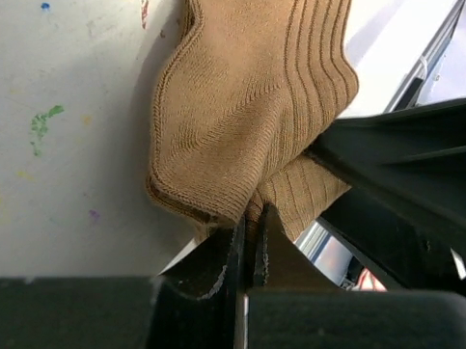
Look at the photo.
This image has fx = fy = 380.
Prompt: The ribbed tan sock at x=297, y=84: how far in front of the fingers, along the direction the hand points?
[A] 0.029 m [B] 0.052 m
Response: [A] 0.029 m

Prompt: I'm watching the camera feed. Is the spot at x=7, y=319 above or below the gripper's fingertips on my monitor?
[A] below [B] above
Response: [A] below

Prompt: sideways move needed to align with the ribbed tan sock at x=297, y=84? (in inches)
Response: Right 0.6 in.

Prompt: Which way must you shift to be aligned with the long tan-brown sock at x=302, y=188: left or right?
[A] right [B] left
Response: [A] right

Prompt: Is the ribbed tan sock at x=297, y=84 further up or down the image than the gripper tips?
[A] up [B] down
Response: [A] up

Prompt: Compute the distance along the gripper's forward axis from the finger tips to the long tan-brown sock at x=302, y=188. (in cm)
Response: 0.9 cm.

